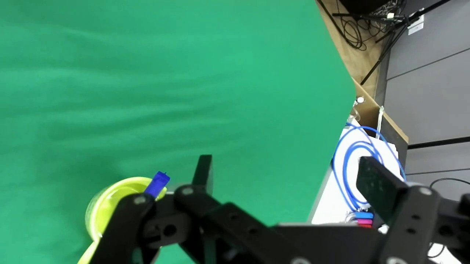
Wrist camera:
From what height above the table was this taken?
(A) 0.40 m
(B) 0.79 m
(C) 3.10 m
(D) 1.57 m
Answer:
(A)
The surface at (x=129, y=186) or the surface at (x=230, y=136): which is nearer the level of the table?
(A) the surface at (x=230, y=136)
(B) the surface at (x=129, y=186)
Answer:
(A)
